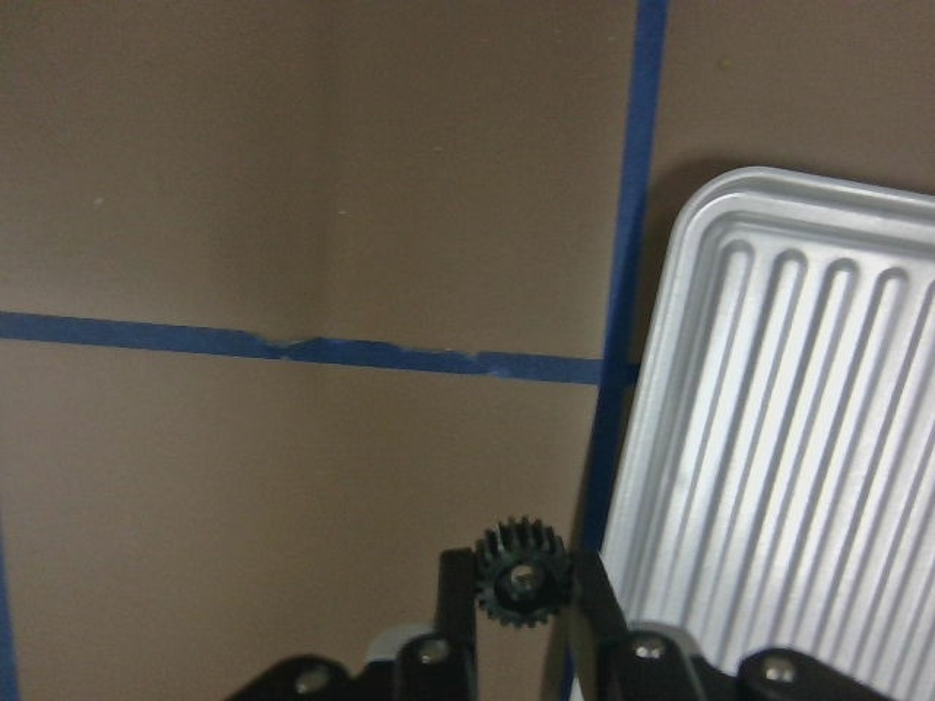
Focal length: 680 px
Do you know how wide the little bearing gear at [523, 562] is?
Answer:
2.0 cm.
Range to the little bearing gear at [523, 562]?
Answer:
14.4 cm.
